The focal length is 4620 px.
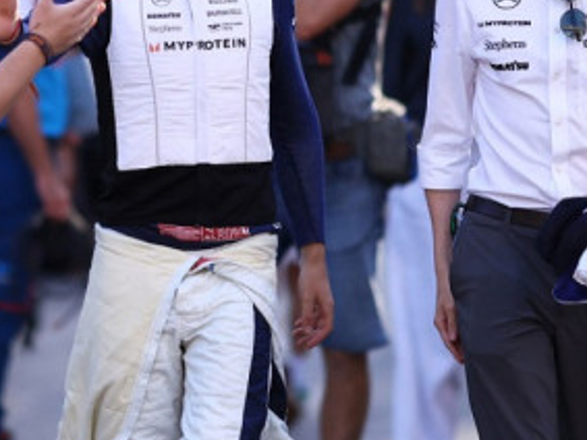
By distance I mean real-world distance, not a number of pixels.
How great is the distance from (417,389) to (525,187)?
5.90 meters

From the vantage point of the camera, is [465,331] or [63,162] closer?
[465,331]

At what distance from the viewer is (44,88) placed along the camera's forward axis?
55.7 ft

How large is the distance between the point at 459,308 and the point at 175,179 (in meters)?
0.71

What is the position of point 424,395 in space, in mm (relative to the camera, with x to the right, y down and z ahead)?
(453, 608, 16087)

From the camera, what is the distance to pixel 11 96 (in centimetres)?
931

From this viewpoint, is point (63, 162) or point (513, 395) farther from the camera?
point (63, 162)

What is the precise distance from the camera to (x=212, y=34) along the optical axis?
10370 mm

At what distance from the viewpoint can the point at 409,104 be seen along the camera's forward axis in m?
15.4

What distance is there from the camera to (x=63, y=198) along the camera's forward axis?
16.4m

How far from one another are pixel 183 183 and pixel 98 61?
342mm

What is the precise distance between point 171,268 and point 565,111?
95cm

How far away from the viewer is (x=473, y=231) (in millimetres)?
10414

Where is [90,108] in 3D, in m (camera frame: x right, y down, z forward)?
(-0.82, -0.45, 18.70)

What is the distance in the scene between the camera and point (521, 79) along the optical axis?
33.6 feet

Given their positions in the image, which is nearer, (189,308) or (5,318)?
(189,308)

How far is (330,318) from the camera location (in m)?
10.8

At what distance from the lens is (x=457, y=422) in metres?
17.9

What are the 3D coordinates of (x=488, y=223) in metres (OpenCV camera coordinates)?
(0.44, 0.01, 10.38)

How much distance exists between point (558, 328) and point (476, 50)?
67cm

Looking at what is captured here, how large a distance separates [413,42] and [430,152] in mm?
4520
